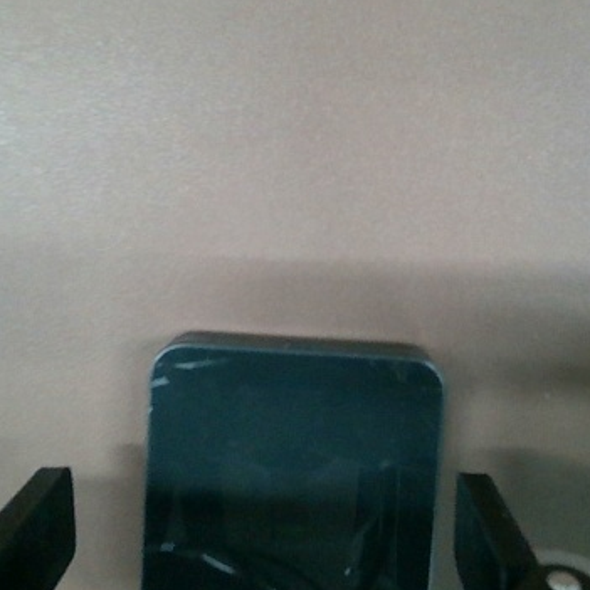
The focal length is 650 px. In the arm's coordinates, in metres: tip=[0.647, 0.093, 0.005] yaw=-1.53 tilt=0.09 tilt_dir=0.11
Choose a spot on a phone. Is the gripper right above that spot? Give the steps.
Phone: at (293, 493)
Spot straight below the gripper: (270, 488)
Gap right in the picture: about 0.006 m
Gap up in the picture: about 0.001 m
Picture right, in the arm's axes = (cos(yaw), sin(yaw)) = (cos(-1.53), sin(-1.53)) = (0.041, -0.999)
Picture up, in the arm's axes = (-sin(yaw), cos(yaw)) = (0.999, 0.041)
Move = gap right * picture right + gap up * picture up = 0.006 * (0.041, -0.999) + 0.001 * (0.999, 0.041) = (0.001, -0.006) m
New position = tip + move = (0.647, 0.093) + (0.001, -0.006) = (0.648, 0.087) m
Length of the move = sqrt(0.001^2 + (-0.006)^2) = 0.006 m
Lined up (within 0.02 m)? 0.006 < 0.02, so yes
